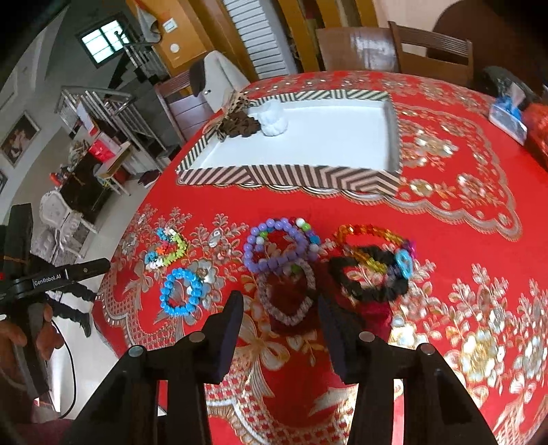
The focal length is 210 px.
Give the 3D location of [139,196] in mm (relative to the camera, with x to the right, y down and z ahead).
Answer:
(-1571, -537, 2015)

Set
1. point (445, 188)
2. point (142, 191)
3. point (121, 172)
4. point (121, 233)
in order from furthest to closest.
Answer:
point (121, 172) > point (142, 191) > point (121, 233) > point (445, 188)

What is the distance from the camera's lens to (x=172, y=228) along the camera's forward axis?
11.56 inches

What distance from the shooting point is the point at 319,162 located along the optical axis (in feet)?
0.864

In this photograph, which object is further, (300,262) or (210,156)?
(210,156)

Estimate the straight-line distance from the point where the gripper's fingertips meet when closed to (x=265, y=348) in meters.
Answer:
0.073

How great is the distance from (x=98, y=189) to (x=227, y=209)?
3365 mm

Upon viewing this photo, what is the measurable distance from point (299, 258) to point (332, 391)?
121mm

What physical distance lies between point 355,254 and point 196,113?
1063 millimetres

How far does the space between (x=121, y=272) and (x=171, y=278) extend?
0.149 metres

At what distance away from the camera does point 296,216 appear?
23.4cm

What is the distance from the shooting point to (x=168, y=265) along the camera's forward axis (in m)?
0.258

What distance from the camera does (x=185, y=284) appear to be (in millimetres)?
235

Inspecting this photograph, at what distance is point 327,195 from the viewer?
9.24 inches

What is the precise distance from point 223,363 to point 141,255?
29.7 cm

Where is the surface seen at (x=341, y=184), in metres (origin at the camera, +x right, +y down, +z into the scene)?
(0.072, -0.065, 0.220)

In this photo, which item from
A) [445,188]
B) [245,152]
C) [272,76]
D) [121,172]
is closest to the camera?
[445,188]

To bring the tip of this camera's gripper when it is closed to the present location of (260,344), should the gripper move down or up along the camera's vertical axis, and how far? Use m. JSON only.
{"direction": "down", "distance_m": 0.056}

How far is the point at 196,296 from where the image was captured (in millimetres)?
216

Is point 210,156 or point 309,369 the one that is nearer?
point 309,369

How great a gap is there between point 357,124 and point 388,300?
27.5cm

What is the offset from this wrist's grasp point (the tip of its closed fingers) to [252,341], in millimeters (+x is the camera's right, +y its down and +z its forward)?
(-23, 55, 50)

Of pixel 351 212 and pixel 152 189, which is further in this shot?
pixel 152 189

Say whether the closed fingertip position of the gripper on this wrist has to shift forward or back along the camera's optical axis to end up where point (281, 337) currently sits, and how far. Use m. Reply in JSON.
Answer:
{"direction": "forward", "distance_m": 0.045}

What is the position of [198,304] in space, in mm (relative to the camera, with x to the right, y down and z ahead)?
(-86, 68, 216)

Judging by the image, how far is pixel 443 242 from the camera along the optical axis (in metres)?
0.164

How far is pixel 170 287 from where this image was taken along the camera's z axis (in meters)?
0.235
